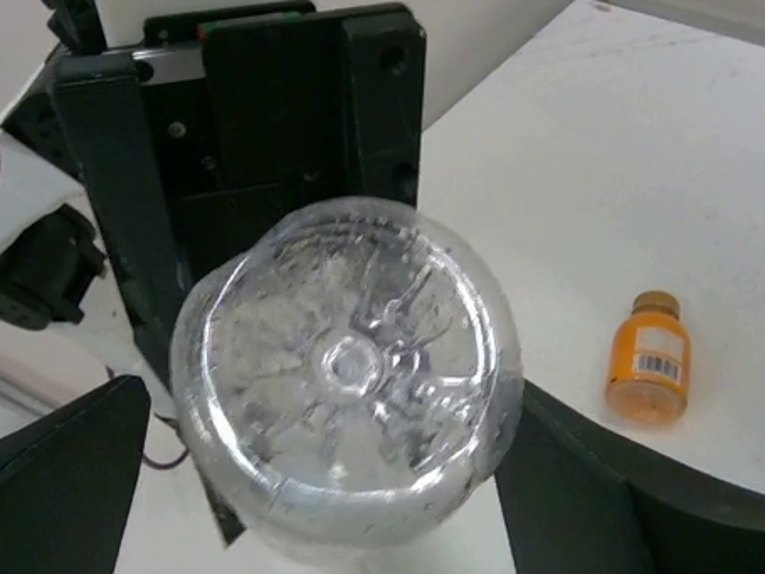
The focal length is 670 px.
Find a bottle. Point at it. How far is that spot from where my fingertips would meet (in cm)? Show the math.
Where the fingertips would meet: pixel (314, 385), depth ≈ 14.9 cm
Bottle: pixel (646, 391), depth ≈ 54.3 cm
Ahead = object depth - fingertip depth = 54.3 - 14.9 = 39.4 cm
Right of the fingertips ≈ 25.9 cm
Down from the fingertips ≈ 5.6 cm
Total distance = √(ahead² + right² + down²) = √(39.4² + 25.9² + 5.6²) = 47.5 cm
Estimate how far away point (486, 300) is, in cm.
11.9
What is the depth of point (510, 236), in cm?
77.5
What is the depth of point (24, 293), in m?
0.49
